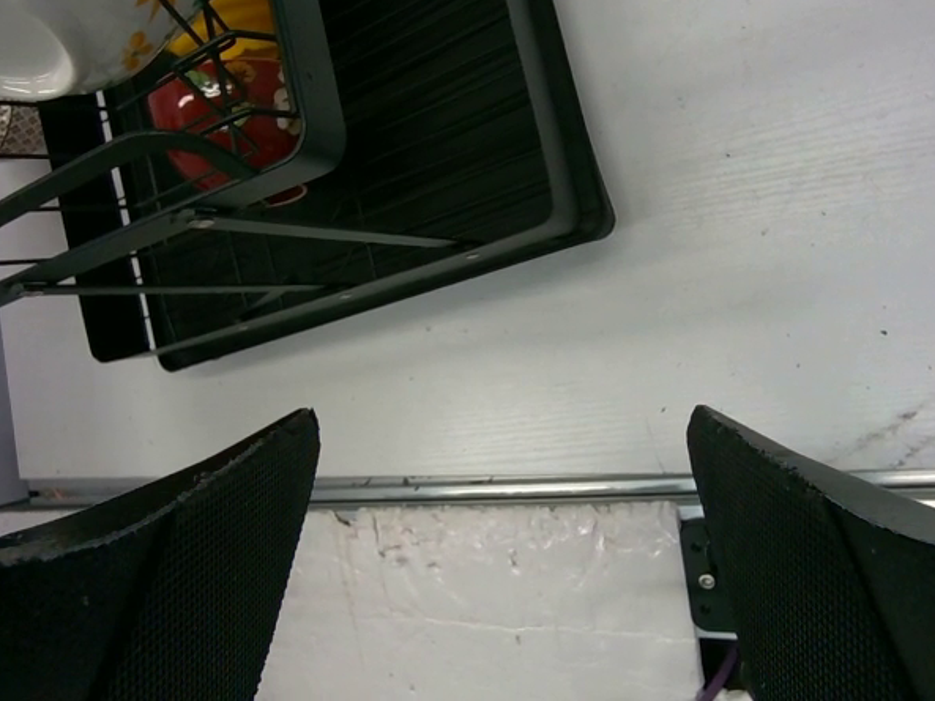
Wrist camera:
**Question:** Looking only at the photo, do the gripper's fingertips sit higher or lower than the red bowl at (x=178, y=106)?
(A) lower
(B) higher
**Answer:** A

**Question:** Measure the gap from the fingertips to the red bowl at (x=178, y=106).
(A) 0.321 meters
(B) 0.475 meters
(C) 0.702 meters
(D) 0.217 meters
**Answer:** A

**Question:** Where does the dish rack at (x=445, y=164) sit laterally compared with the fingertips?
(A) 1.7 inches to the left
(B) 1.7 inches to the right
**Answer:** A

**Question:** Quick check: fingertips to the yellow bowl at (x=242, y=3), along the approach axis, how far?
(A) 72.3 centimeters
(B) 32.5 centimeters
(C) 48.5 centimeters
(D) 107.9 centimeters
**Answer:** B

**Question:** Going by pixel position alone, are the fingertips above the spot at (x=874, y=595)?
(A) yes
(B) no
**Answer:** A

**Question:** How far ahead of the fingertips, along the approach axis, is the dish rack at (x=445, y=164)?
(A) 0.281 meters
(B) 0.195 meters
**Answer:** A

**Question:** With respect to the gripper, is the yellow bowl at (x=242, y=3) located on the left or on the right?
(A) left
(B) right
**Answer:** A

